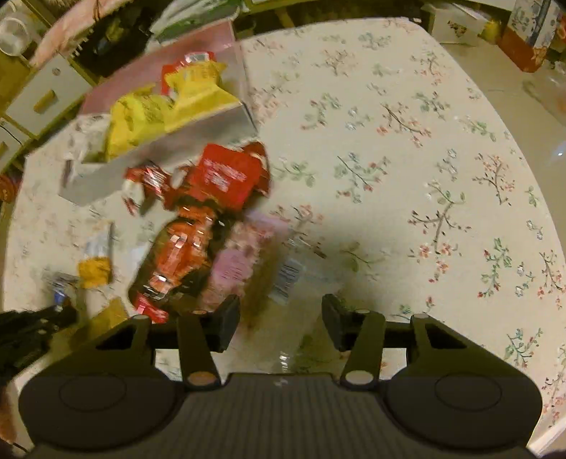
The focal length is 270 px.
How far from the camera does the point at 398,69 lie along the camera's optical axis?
244mm

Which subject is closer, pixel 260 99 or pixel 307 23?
pixel 260 99

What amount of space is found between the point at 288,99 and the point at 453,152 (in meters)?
0.172

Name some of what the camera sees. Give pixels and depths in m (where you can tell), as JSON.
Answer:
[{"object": "pink pack", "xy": [239, 261], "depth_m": 0.182}, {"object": "clear pack", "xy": [293, 279]}, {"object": "red bag", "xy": [189, 243], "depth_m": 0.192}]

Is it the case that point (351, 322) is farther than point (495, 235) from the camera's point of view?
No

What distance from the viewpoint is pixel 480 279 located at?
0.165 metres

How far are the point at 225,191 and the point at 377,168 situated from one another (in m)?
0.126

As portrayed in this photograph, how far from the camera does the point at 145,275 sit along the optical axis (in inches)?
7.78

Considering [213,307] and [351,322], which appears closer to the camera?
[351,322]

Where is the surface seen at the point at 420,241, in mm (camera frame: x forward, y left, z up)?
(186, -105, -9)

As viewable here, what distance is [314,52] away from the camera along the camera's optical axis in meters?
0.274

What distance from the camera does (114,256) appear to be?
238 millimetres

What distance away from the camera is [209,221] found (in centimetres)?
19.1

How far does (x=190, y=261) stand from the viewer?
0.619 ft

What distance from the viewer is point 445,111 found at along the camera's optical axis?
217mm

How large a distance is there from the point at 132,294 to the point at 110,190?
139 millimetres

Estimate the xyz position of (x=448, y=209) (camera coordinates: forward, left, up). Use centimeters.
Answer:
(18.9, -13.5, 1.7)

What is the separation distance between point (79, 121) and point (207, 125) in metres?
0.217
